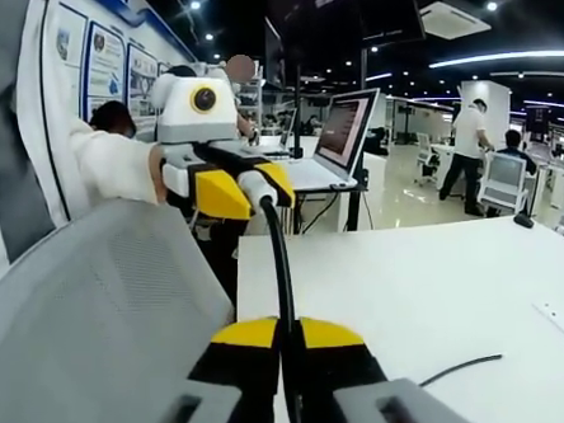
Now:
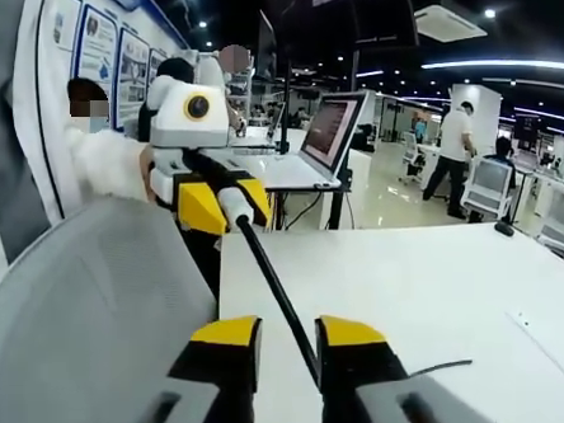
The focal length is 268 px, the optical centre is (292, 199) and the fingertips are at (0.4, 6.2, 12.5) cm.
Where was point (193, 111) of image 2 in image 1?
[200, 104]
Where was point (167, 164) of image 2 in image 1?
[179, 158]
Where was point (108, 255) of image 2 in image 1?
[117, 257]
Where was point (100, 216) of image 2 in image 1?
[108, 218]
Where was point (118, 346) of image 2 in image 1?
[128, 350]
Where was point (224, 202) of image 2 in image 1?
[245, 185]
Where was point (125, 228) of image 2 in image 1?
[134, 230]
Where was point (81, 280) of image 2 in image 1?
[88, 281]
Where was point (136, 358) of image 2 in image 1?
[148, 363]
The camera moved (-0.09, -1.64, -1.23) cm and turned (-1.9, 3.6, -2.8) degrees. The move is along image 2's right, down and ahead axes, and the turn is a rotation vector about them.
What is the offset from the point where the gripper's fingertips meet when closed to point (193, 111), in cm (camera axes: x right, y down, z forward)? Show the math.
In image 1: (200, 104)
Lens distortion: large, but it has little effect on this depth
Without the rotation = (200, 104) rotated by (1.9, -3.6, 2.8) degrees = (185, 86)
Parallax in y = 86 - 111 = -25 px
Pixels from centre = 86 - 199 = -113 px
Depth = (focal length * move down - pixels from centre * move ahead) / parallax = (268 * (-1.64) - (-113) * (-1.23)) / (-25) = (-439.52 - 138.99) / (-25) = -578.51 / (-25) = 23.1 cm
Right of the camera: about -9.3 cm
Down from the camera: about -8.4 cm
Offset = (right, down, depth) - fingertips = (-9.3, -8.4, 23.1) - (0.4, 6.2, 12.5) = (-9.7, -14.6, 10.6) cm
Would the fingertips close on that exact spot? no
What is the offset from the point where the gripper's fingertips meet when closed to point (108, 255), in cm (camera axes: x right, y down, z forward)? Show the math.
In image 1: (117, 257)
Lens distortion: too large to triangulate
Depth by eye: about 23.2 cm
Right of the camera: about -19.5 cm
Down from the camera: about 6.0 cm
Offset = (right, down, depth) - fingertips = (-19.5, 6.0, 23.2) - (0.4, 6.2, 12.5) = (-19.9, -0.2, 10.7) cm
Would the fingertips close on that exact spot? no
